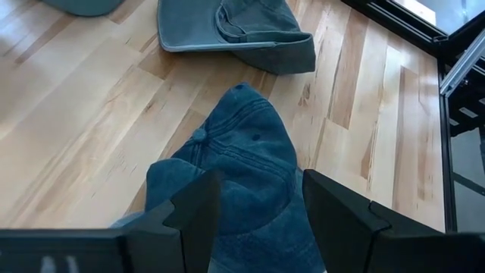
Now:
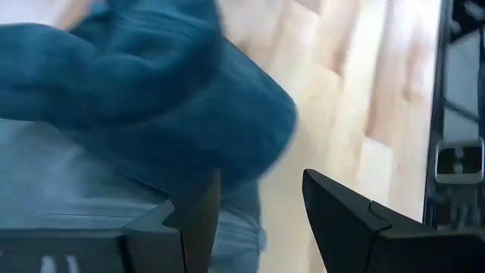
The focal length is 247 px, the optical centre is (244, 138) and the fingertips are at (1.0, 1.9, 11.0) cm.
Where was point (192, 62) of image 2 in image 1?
[282, 193]
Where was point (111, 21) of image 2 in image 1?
[208, 144]
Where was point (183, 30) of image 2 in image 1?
[273, 169]
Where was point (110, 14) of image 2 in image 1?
[207, 139]
